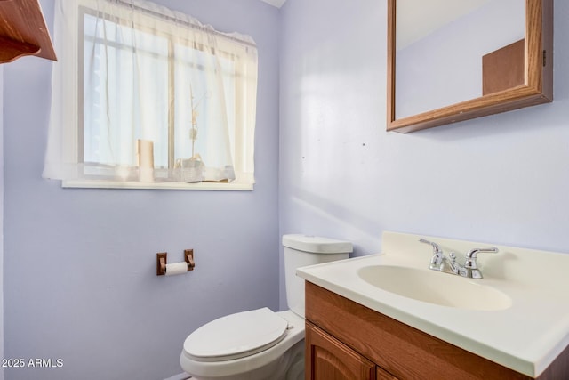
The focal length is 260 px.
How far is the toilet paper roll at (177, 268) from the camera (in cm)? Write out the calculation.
Edge pixels: (165, 270), (187, 267)
Actual size ≈ 12.7 cm
Size in the image = √((187 - 165)² + (270 - 267)²) = 22 px
Distance = focal length × actual size / size in the image = 260 × 12.7 / 22 = 150.1 cm
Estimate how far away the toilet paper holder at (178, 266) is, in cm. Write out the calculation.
Edge pixels: (156, 265), (194, 260)
Actual size ≈ 22.2 cm
Size in the image = √((194 - 156)² + (265 - 260)²) = 38 px
Distance = focal length × actual size / size in the image = 260 × 22.2 / 38 = 151.9 cm
